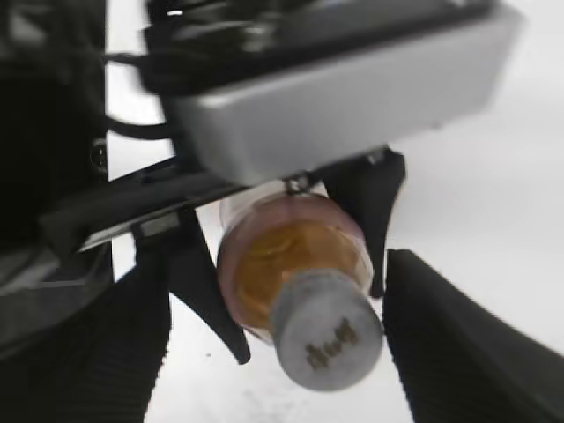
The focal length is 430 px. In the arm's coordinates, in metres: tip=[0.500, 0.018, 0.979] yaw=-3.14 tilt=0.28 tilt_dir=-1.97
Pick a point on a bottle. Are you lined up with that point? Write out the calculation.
Bottle: at (282, 256)
Where the gripper would land: (279, 286)
Gap right in the image ≈ 0.003 m
Gap up in the image ≈ 0.002 m
Image right, in the arm's axes = (cos(yaw), sin(yaw)) = (cos(-3.14), sin(-3.14)) = (-1.000, -0.002)
Image up, in the arm's axes = (-sin(yaw), cos(yaw)) = (0.002, -1.000)
Move = gap right * image right + gap up * image up = 0.003 * (-1.000, -0.002) + 0.002 * (0.002, -1.000) = (-0.003, -0.002) m
Goal = tip + move = (0.500, 0.018) + (-0.003, -0.002) = (0.497, 0.016) m
Length of the move = sqrt((-0.003)^2 + (-0.002)^2) = 0.004 m
Lined up (within 0.02 m)? 0.004 < 0.02, so yes
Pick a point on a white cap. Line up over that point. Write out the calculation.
White cap: at (326, 339)
Where the gripper would land: (279, 286)
Gap right in the image ≈ 0.009 m
Gap up in the image ≈ -0.008 m
Image right, in the arm's axes = (cos(yaw), sin(yaw)) = (cos(-3.14), sin(-3.14)) = (-1.000, -0.002)
Image up, in the arm's axes = (-sin(yaw), cos(yaw)) = (0.002, -1.000)
Move = gap right * image right + gap up * image up = 0.009 * (-1.000, -0.002) + (-0.008) * (0.002, -1.000) = (-0.009, 0.008) m
Goal = tip + move = (0.500, 0.018) + (-0.009, 0.008) = (0.491, 0.026) m
Length of the move = sqrt((-0.009)^2 + 0.008^2) = 0.012 m
Already lined up (within 0.02 m)? 0.012 < 0.02, so yes
